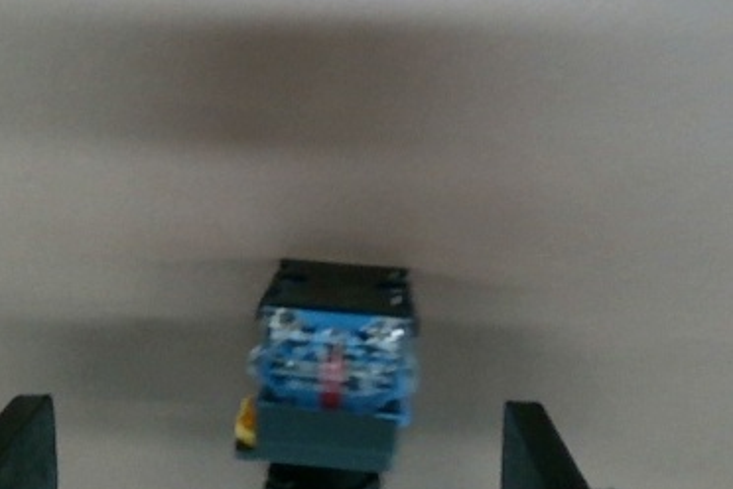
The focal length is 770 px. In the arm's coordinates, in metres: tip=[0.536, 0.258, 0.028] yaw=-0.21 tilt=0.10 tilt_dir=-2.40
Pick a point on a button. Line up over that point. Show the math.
Button: pixel (332, 403)
Where the gripper would land: (285, 420)
Offset right in the picture ≈ 0.009 m
Offset up in the picture ≈ 0.004 m
Picture right, in the arm's axes = (cos(yaw), sin(yaw)) = (cos(-0.21), sin(-0.21)) = (0.978, -0.208)
Picture up, in the arm's axes = (-sin(yaw), cos(yaw)) = (0.208, 0.978)
Move = offset right * picture right + offset up * picture up = 0.009 * (0.978, -0.208) + 0.004 * (0.208, 0.978) = (0.010, 0.002) m
Goal = tip + move = (0.536, 0.258) + (0.010, 0.002) = (0.546, 0.260) m
Distance to move = sqrt(0.010^2 + 0.002^2) = 0.010 m
Lined up before the move (within 0.02 m)? 0.010 < 0.02, so yes
